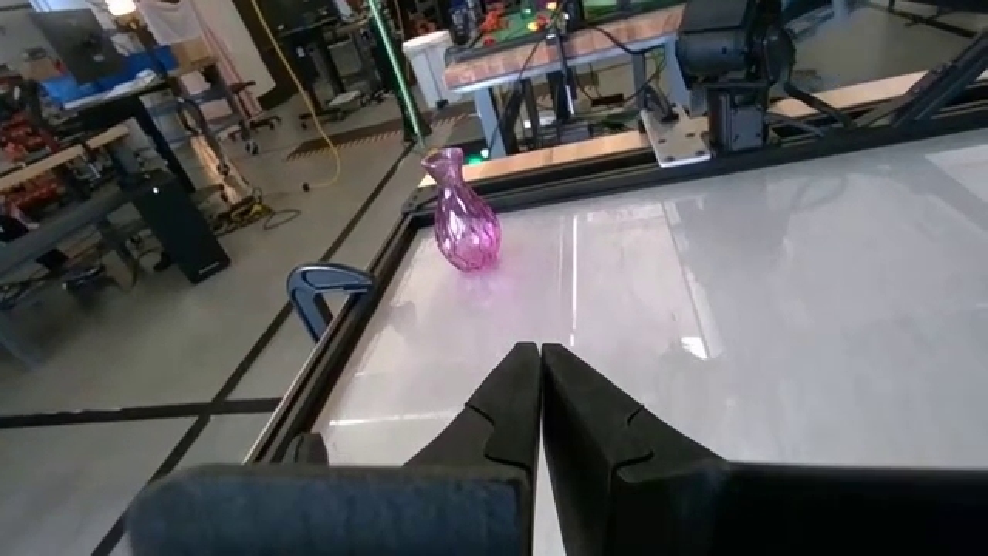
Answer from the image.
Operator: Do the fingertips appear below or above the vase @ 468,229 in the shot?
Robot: below
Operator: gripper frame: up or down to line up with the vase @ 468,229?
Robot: down
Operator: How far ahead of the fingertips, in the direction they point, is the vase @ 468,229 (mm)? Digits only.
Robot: 345
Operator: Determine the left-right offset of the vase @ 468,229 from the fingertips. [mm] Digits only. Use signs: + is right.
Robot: -37
